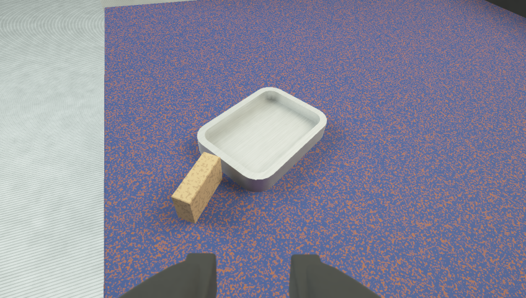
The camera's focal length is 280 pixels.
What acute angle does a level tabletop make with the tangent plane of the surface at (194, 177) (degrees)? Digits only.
0
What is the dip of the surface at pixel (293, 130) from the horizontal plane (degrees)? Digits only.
0
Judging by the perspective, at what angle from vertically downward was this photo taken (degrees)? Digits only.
43
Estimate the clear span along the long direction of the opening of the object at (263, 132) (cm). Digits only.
12.2
